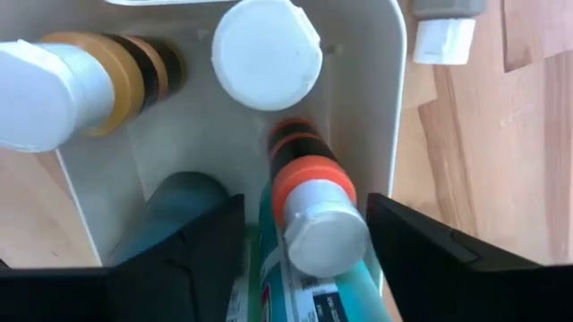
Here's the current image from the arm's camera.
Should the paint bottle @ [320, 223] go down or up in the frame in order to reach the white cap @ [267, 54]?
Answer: Up
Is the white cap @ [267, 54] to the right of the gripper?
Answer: No
